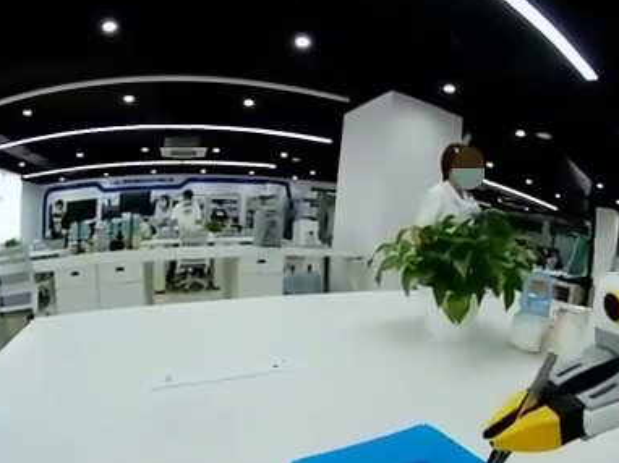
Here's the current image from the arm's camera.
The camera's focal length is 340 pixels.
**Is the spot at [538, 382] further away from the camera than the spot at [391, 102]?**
Nope

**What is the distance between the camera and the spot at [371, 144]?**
3.36m

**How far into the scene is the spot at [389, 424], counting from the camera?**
0.39m

